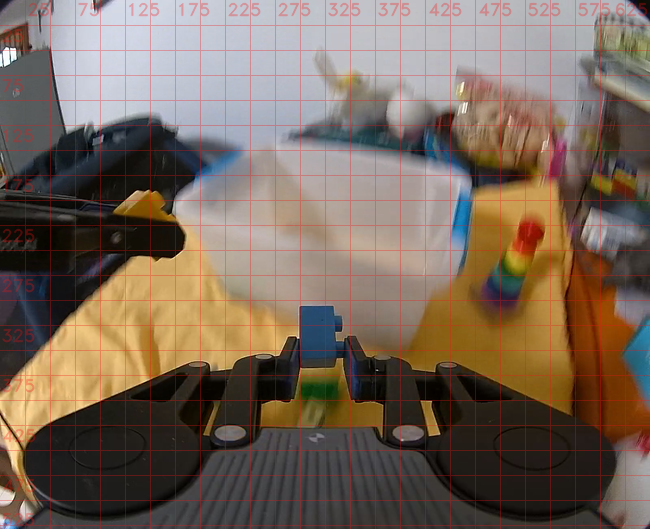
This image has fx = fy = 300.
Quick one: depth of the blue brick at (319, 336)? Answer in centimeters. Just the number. 13.2
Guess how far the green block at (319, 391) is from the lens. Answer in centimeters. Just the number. 25.0
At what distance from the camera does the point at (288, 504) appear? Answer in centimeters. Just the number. 3.7
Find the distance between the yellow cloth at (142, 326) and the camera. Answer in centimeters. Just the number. 31.5
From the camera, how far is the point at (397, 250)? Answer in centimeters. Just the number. 38.3
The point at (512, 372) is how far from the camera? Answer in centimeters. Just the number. 25.7
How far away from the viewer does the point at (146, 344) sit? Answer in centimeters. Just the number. 29.5
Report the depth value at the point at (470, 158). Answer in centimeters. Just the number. 45.9
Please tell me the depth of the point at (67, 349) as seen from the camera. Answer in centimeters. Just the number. 28.4
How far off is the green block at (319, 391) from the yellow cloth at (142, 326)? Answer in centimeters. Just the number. 22.6
